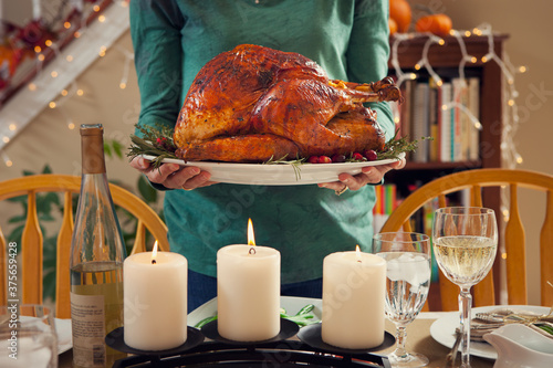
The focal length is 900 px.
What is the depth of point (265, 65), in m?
1.462
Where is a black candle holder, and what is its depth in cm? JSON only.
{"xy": [250, 354], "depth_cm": 113.1}
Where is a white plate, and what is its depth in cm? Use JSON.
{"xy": [278, 170], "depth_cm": 128.8}
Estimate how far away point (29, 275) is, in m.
1.743
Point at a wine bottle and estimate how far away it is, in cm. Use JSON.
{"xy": [94, 261], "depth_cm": 125.9}
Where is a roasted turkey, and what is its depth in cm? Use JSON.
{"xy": [275, 111], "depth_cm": 140.1}
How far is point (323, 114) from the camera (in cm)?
142.6
